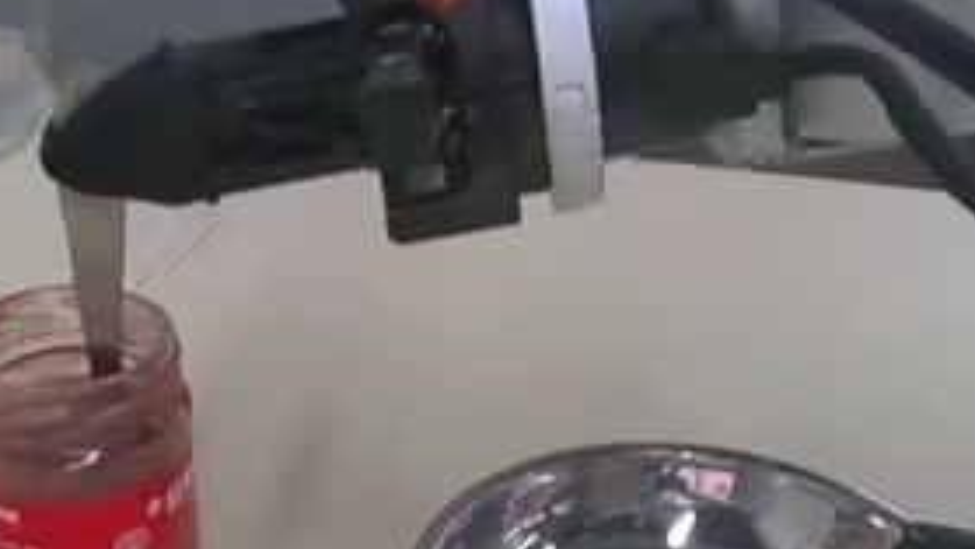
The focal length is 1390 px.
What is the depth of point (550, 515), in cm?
35.6
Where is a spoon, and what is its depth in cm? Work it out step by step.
Position in the image: (99, 288)
Edge pixels: (94, 197), (94, 361)
Span in the image = 361 - 197 = 164 px
Real span ≈ 3.6 cm
Distance = focal length * real span / span in the image = 1390 * 3.6 / 164 = 30.5 cm
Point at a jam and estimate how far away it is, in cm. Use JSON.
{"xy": [85, 543], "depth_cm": 31.0}
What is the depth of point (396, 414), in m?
0.430
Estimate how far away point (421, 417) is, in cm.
43.0
